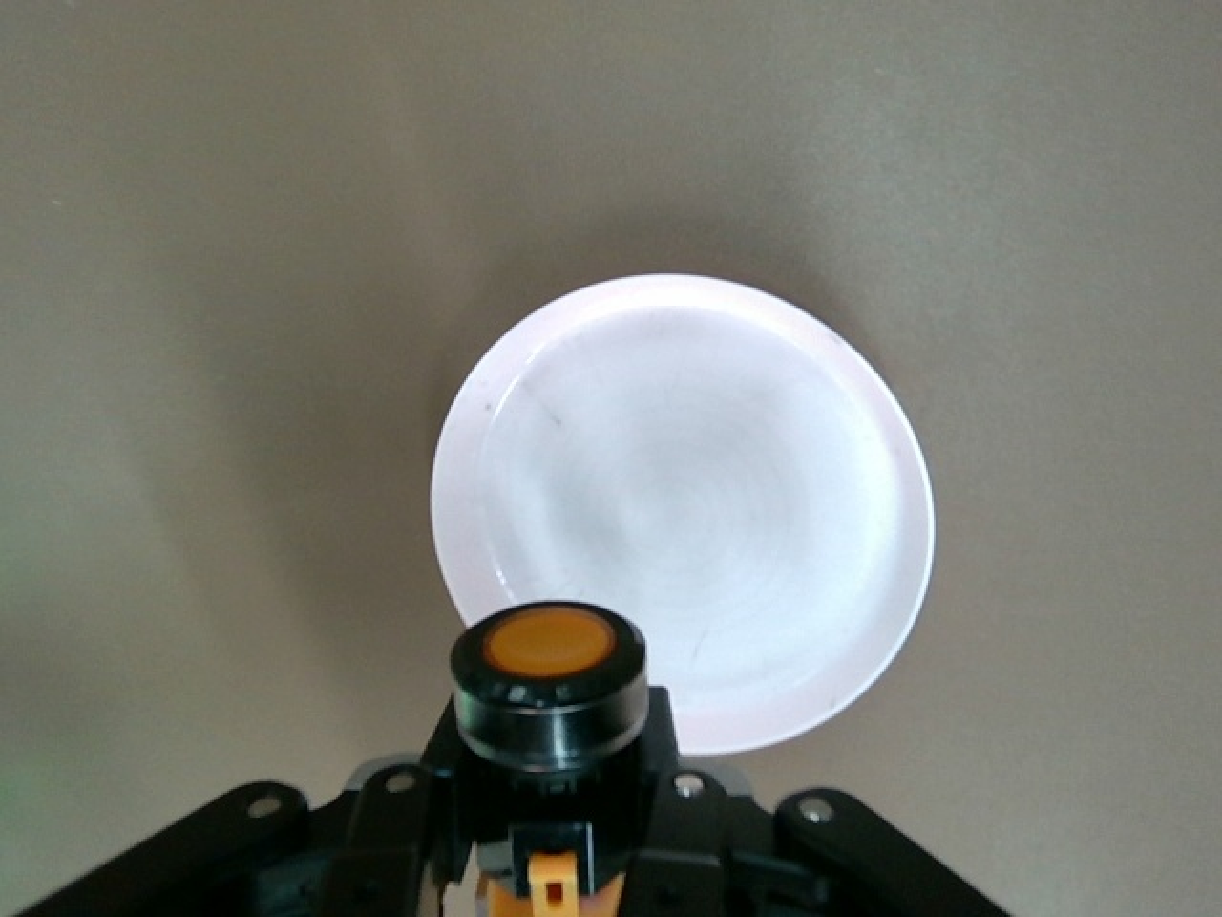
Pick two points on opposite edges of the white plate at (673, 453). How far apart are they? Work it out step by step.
True span ≈ 18.4 cm
Edges: (473, 371), (908, 630)
Apparent span = √((908 - 473)² + (630 - 371)²) = 506 px
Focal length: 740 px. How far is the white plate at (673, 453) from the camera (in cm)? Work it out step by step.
Distance = focal length × true span / apparent span = 740 × 18.4 / 506 = 26.9 cm
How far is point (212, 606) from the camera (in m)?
0.355
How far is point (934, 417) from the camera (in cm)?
25.8
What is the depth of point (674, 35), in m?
0.245
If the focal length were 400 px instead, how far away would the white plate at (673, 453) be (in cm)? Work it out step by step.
Distance = focal length × true span / apparent span = 400 × 18.4 / 506 = 14.5 cm
